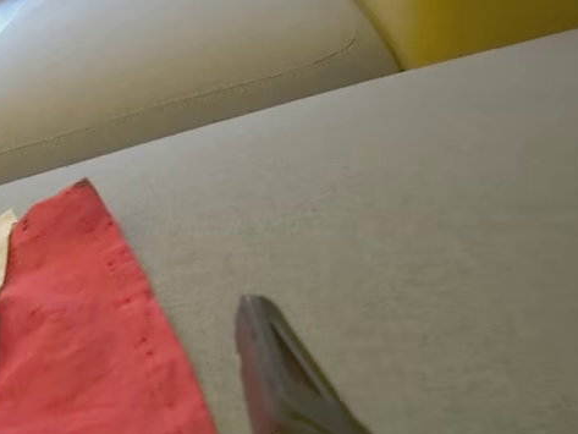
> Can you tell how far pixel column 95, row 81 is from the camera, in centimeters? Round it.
59
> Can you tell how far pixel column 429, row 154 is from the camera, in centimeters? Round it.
32
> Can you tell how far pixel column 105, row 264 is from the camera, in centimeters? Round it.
26
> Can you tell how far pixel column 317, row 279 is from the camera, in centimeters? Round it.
26
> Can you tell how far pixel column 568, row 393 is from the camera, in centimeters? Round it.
20
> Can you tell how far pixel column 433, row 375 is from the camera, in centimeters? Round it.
21
